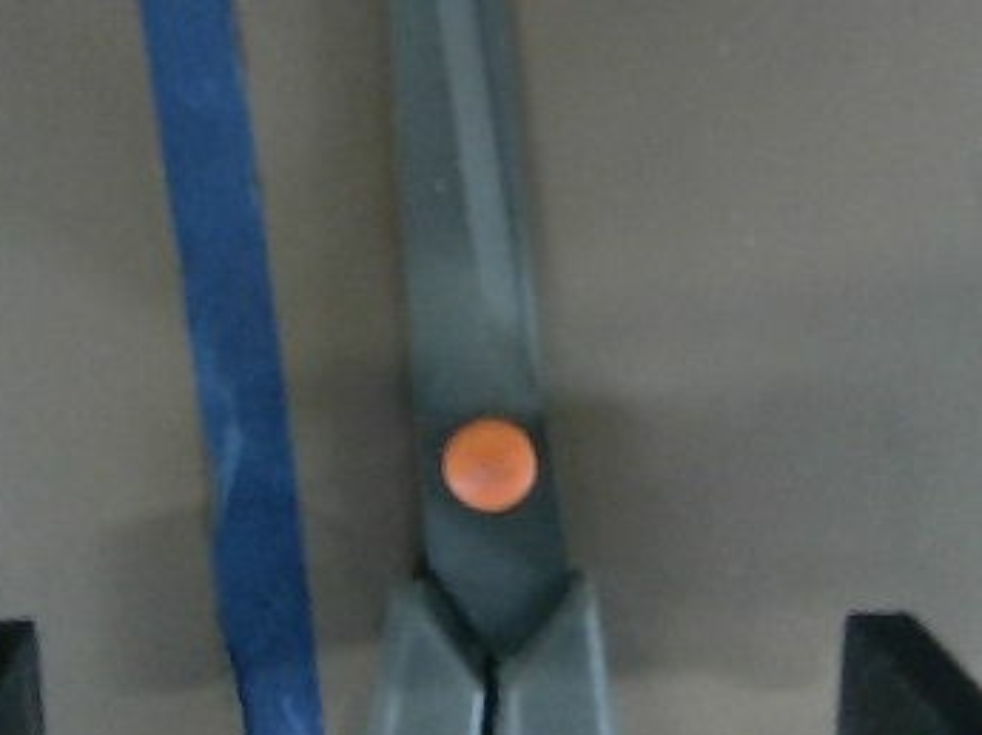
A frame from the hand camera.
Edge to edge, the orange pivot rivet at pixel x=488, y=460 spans 10 mm.
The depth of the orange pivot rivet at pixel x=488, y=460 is 144 mm.
